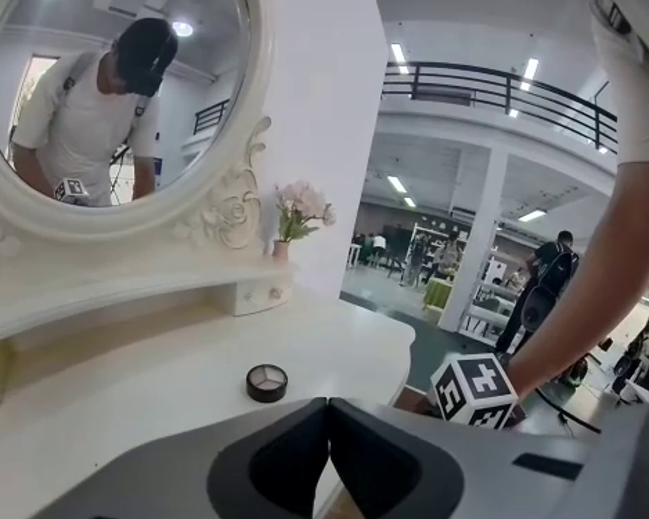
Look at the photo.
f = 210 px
Measure how far the compact at 267,382 and the surface at 461,155 are from each other. A rough figure will do. Tell me briefly.
=> Roughly 12 ft.
How much distance separates the camera from the surface at 458,285? A rough figure will do. Tell me briefly.
=> Looks like 8 ft.
Estimate depth: the surface at 435,247. A rough figure will do. Answer in a sentence.
=> That's 12 ft.
How much depth separates the surface at 440,172 from the surface at 421,199? A rough figure will do. Tell me briefly.
=> 2 ft more distance.
Is the compact at 267,382 nearer than 0.47 ft to the camera or not? Reply YES or NO.
=> NO
need distance the surface at 458,285 to the surface at 440,172
A rough figure will do. Tell me briefly.
=> Just about 7 ft.
What distance separates the surface at 327,215 from the camera? A rough figure will do. Tell me briefly.
=> Approximately 2 ft.
